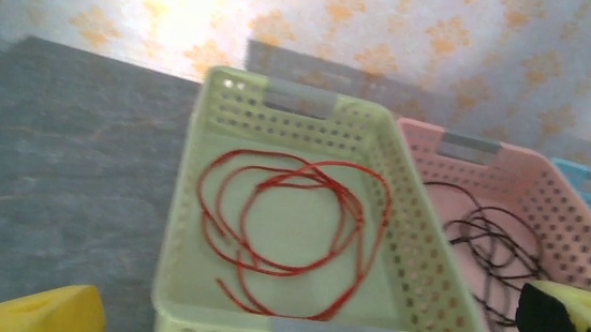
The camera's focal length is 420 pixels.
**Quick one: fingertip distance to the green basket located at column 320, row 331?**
15.6 cm

